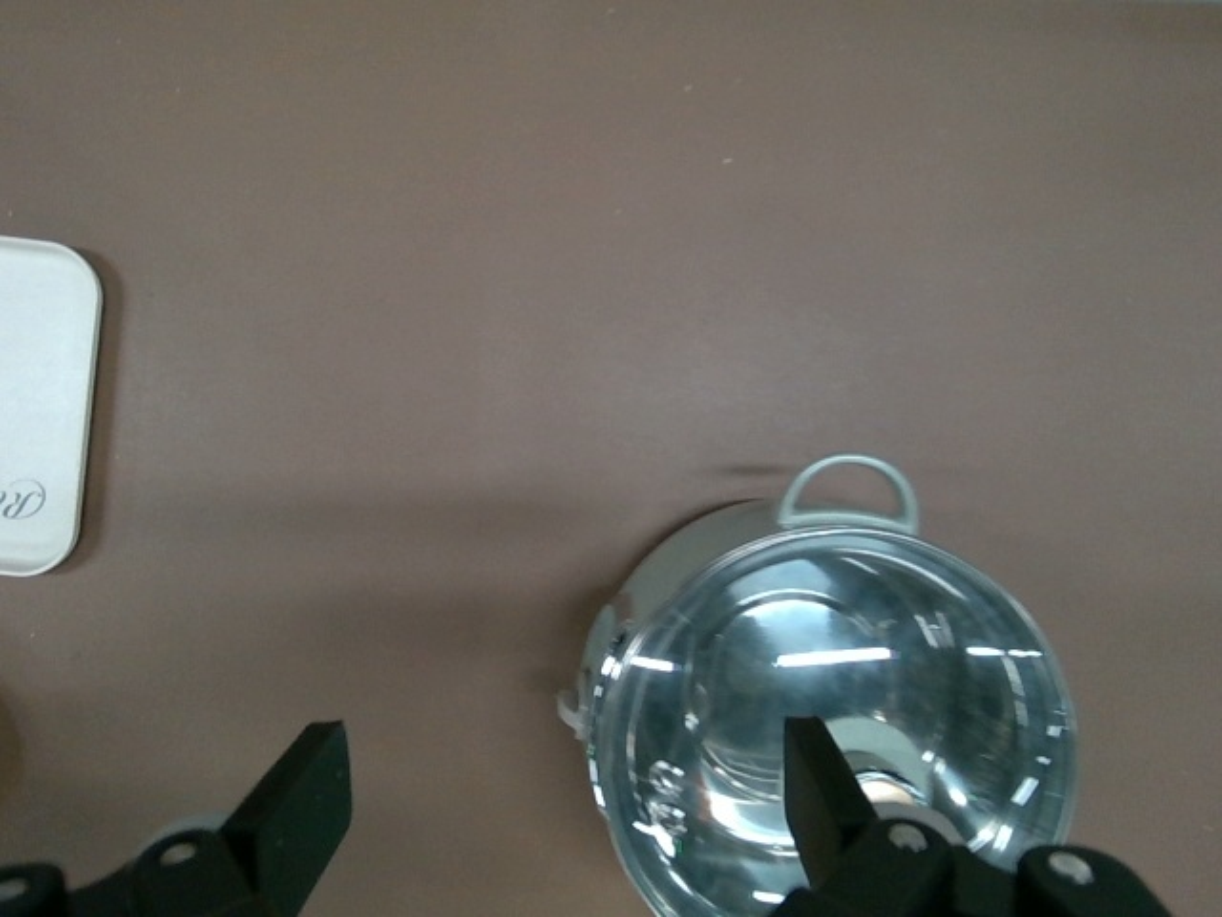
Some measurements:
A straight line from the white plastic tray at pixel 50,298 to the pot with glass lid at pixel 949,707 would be 25 inches long.
